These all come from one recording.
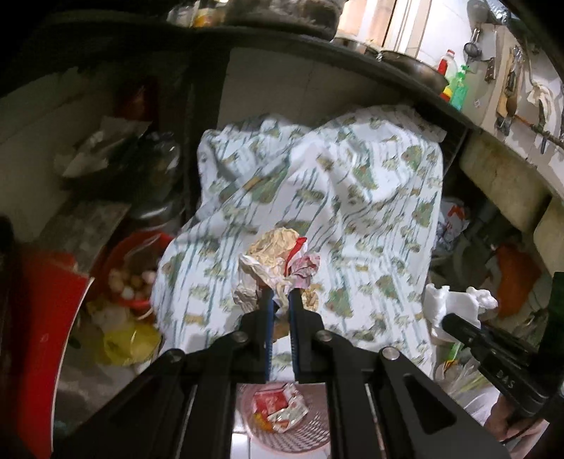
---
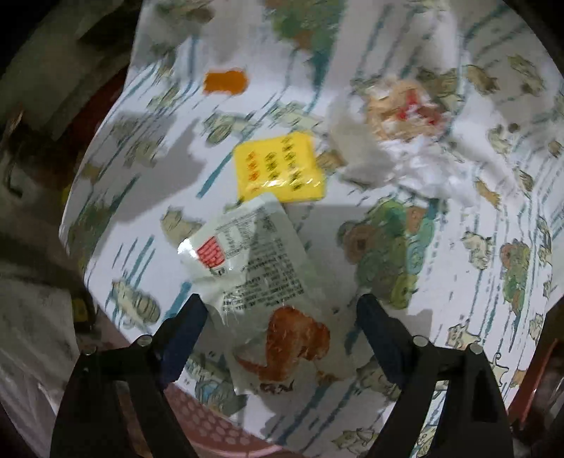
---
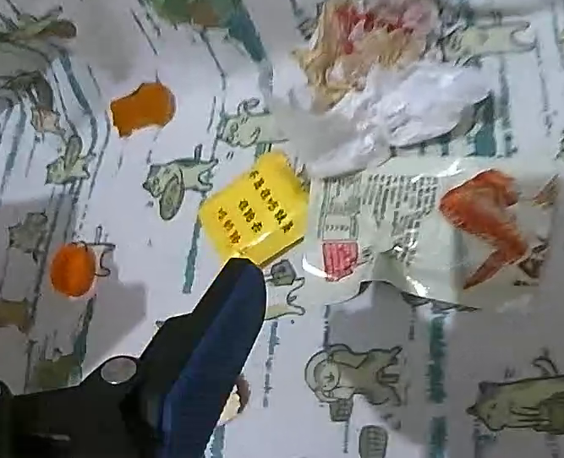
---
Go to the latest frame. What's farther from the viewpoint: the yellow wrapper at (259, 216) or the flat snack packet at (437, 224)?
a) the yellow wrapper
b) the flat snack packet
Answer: a
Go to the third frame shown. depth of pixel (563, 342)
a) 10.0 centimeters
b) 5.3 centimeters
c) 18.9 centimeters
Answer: c
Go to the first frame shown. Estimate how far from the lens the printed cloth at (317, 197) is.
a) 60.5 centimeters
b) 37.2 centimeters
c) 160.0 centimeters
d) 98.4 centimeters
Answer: b
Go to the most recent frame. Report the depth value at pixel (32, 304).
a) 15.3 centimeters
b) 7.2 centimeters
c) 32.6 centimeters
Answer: c
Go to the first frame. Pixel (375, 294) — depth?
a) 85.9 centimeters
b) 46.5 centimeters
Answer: b
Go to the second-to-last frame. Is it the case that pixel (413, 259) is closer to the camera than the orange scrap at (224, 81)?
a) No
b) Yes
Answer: b
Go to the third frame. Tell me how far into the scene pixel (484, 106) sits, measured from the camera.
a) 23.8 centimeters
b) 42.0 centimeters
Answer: a
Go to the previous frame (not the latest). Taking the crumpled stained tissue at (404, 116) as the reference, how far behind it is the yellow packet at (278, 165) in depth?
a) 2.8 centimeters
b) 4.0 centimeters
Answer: b
